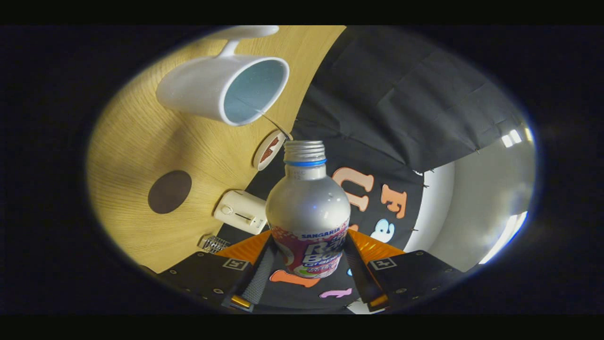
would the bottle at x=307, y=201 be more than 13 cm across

no

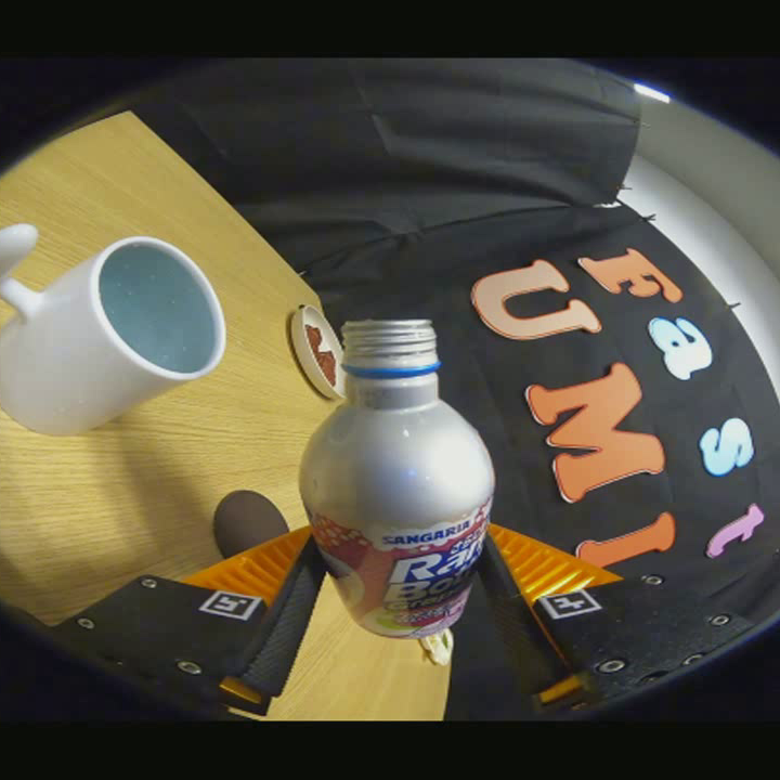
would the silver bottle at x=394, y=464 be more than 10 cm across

no

